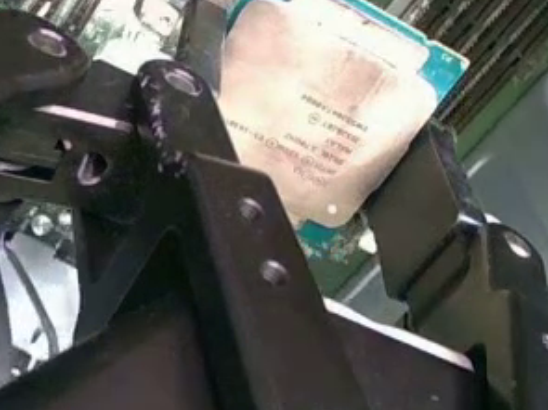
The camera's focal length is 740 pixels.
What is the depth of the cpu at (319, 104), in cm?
15.3
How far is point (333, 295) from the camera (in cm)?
29.8
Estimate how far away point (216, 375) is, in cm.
7.2
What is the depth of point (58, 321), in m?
0.328
